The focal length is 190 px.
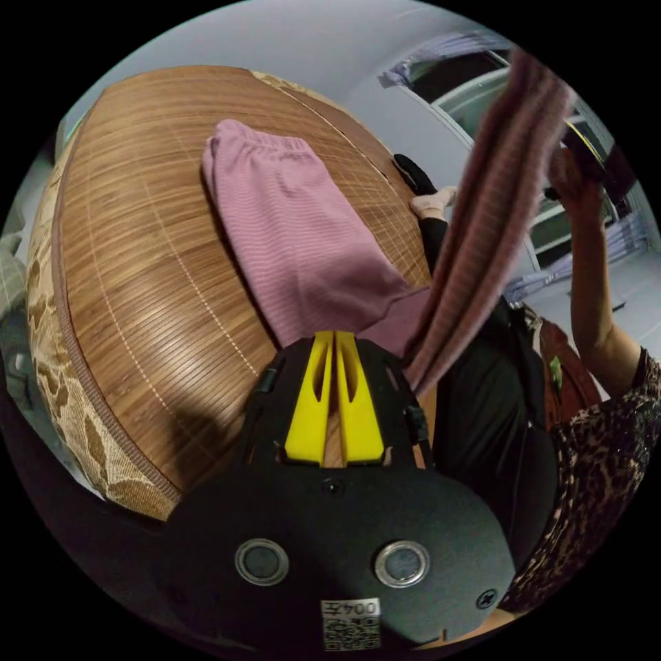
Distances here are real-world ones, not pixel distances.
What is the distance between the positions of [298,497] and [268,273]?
17.2cm

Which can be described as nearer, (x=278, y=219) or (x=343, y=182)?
(x=278, y=219)

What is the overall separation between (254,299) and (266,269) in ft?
0.098

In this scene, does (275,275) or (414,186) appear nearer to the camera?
(275,275)

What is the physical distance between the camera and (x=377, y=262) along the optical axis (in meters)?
0.278

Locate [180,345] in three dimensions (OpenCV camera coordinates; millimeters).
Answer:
(-113, 7, 118)

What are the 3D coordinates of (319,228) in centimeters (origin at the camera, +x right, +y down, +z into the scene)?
(-1.5, -13.8, 22.7)

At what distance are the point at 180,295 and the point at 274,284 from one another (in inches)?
3.30

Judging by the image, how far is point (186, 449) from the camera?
0.329 feet

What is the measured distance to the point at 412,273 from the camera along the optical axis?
415 mm

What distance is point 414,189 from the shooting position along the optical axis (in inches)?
30.39

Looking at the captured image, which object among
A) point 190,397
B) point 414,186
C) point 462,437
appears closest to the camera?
point 190,397

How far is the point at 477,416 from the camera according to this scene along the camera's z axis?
282 mm

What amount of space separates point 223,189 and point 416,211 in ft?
2.304

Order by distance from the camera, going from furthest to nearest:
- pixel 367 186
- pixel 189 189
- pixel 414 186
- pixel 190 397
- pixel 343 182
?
pixel 414 186
pixel 367 186
pixel 343 182
pixel 189 189
pixel 190 397

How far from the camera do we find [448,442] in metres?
0.294

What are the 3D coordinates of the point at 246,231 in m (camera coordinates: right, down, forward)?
(-0.085, -0.105, 0.166)

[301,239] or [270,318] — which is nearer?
[270,318]

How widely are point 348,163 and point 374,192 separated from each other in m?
0.115

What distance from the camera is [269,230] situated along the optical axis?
0.590ft

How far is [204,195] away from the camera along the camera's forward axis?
154mm

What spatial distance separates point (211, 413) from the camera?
0.121m

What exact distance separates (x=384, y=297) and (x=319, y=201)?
169 mm
